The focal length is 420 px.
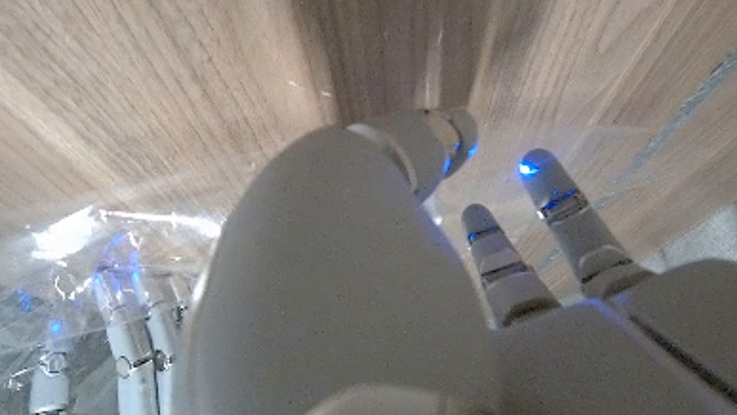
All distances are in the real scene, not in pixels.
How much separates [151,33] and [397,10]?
0.272ft

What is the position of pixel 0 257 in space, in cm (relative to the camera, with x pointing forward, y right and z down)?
(19.5, -18.5, 2.3)

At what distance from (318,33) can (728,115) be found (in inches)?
12.43

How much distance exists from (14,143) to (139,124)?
4.4cm

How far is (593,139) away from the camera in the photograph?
0.944ft

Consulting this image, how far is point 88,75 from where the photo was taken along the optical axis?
0.133m

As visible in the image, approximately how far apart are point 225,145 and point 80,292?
5.47 inches

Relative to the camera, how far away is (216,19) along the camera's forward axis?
0.436 feet

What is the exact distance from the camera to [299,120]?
183 millimetres

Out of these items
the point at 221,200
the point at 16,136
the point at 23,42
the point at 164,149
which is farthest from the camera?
the point at 221,200

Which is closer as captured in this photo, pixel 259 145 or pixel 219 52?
pixel 219 52

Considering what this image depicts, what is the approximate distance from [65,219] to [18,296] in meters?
0.083

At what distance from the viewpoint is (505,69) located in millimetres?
201

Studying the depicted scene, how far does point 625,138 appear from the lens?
0.300 metres

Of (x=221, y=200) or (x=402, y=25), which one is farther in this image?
(x=221, y=200)

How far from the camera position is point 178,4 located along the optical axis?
12.5 centimetres

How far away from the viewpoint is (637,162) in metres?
0.346

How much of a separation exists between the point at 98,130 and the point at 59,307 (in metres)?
0.151

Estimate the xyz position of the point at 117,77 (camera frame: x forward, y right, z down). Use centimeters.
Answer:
(13.7, -8.5, -4.0)

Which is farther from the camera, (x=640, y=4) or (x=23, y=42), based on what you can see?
(x=640, y=4)

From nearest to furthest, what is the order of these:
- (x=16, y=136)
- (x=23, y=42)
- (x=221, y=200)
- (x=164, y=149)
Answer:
(x=23, y=42), (x=16, y=136), (x=164, y=149), (x=221, y=200)

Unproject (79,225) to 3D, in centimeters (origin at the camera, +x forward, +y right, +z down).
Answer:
(19.3, -14.1, 0.8)

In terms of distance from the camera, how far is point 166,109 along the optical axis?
15.5 centimetres
